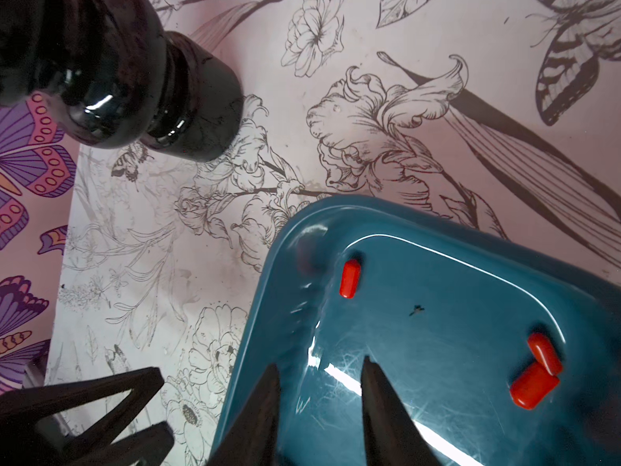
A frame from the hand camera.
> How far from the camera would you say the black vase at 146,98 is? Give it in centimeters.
17.7 cm.
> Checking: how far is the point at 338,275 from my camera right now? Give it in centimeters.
Approximately 19.2 cm.
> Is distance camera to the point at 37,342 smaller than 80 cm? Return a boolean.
True
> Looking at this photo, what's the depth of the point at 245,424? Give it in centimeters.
About 6.9 cm.
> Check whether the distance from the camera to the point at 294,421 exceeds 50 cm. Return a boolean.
False
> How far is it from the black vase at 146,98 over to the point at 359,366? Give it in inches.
8.7 in or so.
